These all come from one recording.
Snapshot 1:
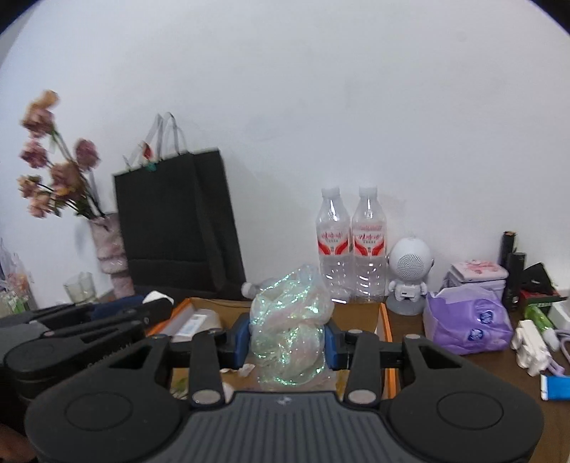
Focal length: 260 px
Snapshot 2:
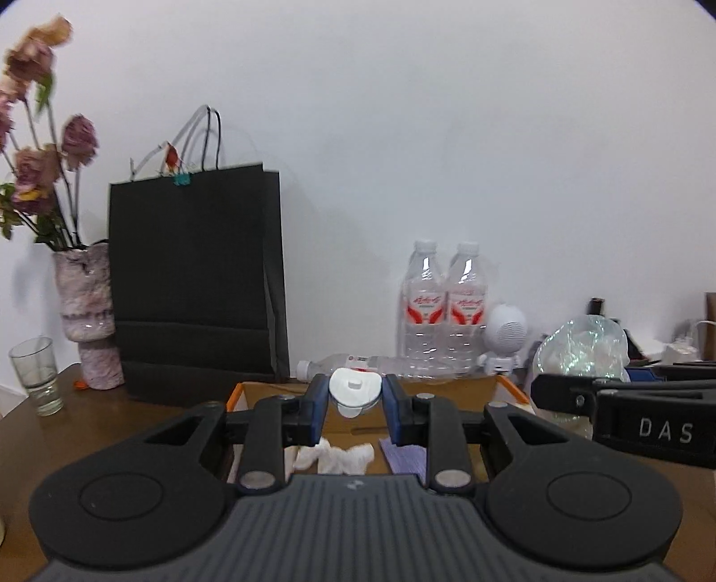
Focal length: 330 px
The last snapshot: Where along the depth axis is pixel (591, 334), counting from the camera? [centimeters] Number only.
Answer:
15.2
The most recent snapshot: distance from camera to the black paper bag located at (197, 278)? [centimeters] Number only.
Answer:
39.0
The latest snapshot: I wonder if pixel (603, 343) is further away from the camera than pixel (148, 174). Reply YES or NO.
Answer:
NO
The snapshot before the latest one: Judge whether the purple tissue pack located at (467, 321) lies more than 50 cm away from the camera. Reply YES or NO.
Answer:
NO
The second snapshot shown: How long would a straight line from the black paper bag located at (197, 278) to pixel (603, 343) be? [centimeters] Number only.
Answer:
41.9
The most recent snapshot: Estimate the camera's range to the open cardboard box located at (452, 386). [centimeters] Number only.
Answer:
39.4
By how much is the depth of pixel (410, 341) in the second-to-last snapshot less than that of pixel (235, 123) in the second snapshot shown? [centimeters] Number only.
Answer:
35.9
